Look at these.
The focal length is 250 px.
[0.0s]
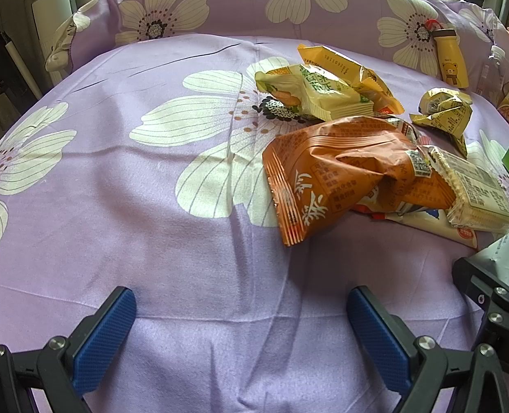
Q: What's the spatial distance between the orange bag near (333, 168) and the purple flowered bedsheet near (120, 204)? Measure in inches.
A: 4.6
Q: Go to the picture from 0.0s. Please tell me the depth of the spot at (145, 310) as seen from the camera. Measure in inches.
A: 3.8
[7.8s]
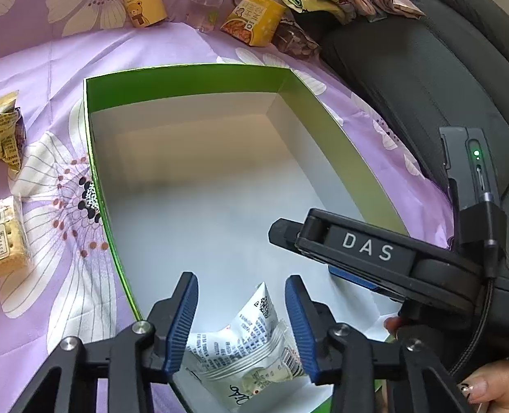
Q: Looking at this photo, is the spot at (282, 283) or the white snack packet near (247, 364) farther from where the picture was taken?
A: spot at (282, 283)
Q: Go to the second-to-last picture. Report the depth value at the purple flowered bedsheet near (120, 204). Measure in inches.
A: 5.2
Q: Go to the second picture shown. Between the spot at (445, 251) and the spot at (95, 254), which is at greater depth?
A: spot at (95, 254)
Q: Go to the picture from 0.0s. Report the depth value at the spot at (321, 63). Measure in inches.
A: 8.0
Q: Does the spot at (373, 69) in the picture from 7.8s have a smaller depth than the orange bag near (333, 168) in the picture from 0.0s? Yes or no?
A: no
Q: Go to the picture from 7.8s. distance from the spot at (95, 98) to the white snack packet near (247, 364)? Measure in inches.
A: 8.9
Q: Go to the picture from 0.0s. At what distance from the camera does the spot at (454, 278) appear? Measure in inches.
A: 4.2
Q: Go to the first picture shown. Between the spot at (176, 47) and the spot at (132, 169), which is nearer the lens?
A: spot at (132, 169)
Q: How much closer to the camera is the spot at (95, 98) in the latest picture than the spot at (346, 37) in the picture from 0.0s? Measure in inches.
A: 9.4
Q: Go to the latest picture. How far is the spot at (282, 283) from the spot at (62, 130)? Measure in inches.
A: 10.0
